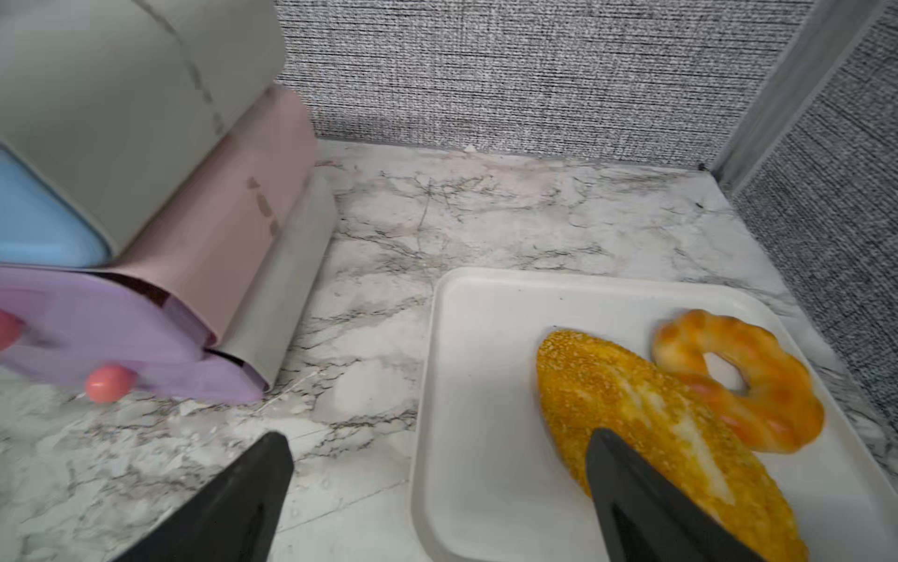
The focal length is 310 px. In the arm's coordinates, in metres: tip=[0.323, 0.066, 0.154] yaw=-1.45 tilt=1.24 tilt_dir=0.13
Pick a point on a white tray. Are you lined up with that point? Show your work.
White tray: at (500, 504)
Going straight down, the gripper lands at: (439, 529)
Gap right in the image ~ 0.040 m
Gap up in the image ~ 0.012 m
Image right, in the arm's axes = (cos(yaw), sin(yaw)) = (cos(-1.45), sin(-1.45)) = (0.121, -0.993)
Image up, in the arm's axes = (-sin(yaw), cos(yaw)) = (0.993, 0.121)
Move = gap right * image right + gap up * image up = 0.040 * (0.121, -0.993) + 0.012 * (0.993, 0.121) = (0.017, -0.038) m
Goal = tip + move = (0.323, 0.066) + (0.017, -0.038) = (0.340, 0.028) m
Length of the move = sqrt(0.017**2 + (-0.038)**2) = 0.042 m
Lined up (within 0.02 m)? 0.042 >= 0.02, so no
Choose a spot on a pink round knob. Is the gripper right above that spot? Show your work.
Pink round knob: at (110, 381)
Going straight down, the gripper lands at: (439, 529)
Gap right in the image ~ -0.224 m
Gap up in the image ~ 0.068 m
Image right, in the arm's axes = (cos(yaw), sin(yaw)) = (cos(-1.45), sin(-1.45)) = (0.121, -0.993)
Image up, in the arm's axes = (-sin(yaw), cos(yaw)) = (0.993, 0.121)
Move = gap right * image right + gap up * image up = -0.224 * (0.121, -0.993) + 0.068 * (0.993, 0.121) = (0.040, 0.231) m
Goal = tip + move = (0.323, 0.066) + (0.040, 0.231) = (0.363, 0.297) m
Length of the move = sqrt(0.040**2 + 0.231**2) = 0.234 m
Lined up (within 0.02 m)? 0.234 >= 0.02, so no
